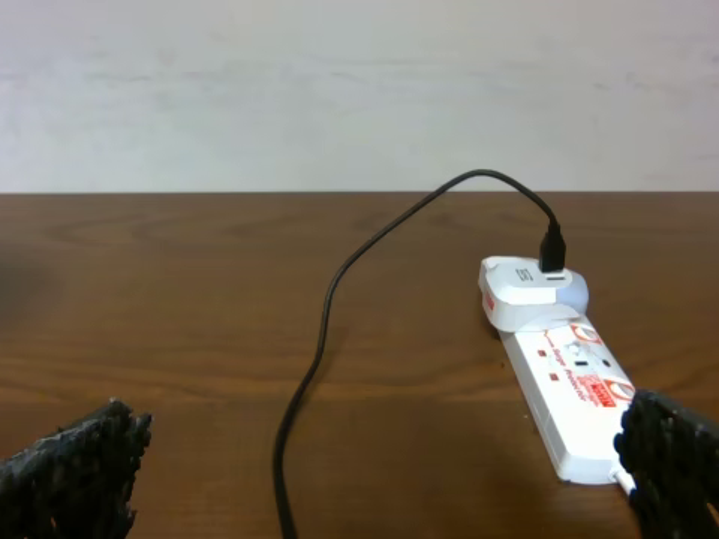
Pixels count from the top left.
Say the depth of the surface at (301, 413). Answer in a sentence. The camera's distance to the surface at (301, 413) comes out to 313 millimetres.
What distance separates the surface at (137, 65) from the camera? Answer in a sentence. Along the camera's viewing axis, the surface at (137, 65) is 539 millimetres out.
how far away is the surface at (184, 496) from the camera in this shot
Answer in a sentence. The surface at (184, 496) lies at roughly 265 millimetres from the camera.
I want to know how far the surface at (433, 156) is from the camera. Answer in a sentence. From the lens, the surface at (433, 156) is about 598 millimetres away.
Depth-wise, which is further back, the surface at (373, 500) or the surface at (69, 247)? Answer in a sentence. For the surface at (373, 500) versus the surface at (69, 247), the deeper object is the surface at (69, 247).
Distance from the surface at (325, 274) to the surface at (373, 500)? Answer in a sentence. The segment joining the surface at (373, 500) and the surface at (325, 274) has a length of 230 millimetres.
Does the gap between the lens and the surface at (325, 274) exceed 920 millimetres? (Y/N) N
